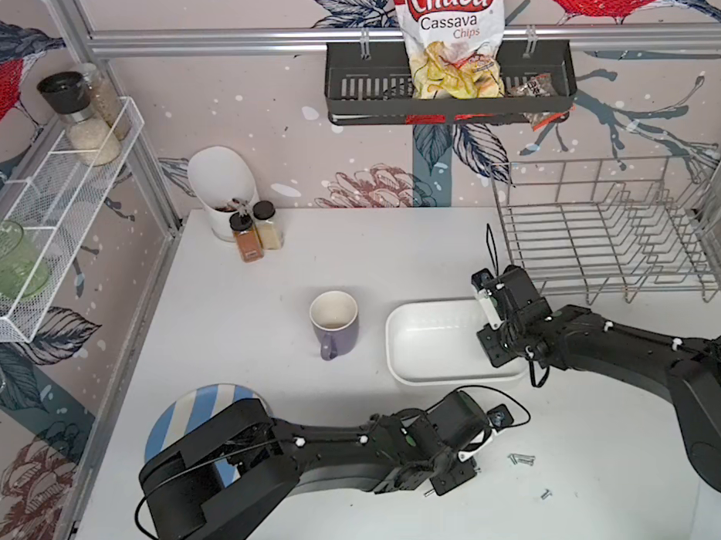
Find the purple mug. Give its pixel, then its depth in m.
(333, 314), 0.988 m
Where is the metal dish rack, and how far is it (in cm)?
(632, 229), 112.9 cm
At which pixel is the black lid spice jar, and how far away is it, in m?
(69, 94), 0.799 m
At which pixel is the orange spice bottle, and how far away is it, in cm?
(251, 247), 113.0 cm
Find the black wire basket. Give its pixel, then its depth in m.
(368, 86), 0.951 m
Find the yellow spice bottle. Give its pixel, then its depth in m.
(272, 235), 1.147 m
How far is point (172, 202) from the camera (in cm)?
124.9
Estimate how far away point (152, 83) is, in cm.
103.5
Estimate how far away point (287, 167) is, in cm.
118.7
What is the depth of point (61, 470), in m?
0.898
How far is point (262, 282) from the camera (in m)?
1.147
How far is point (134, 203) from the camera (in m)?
1.153
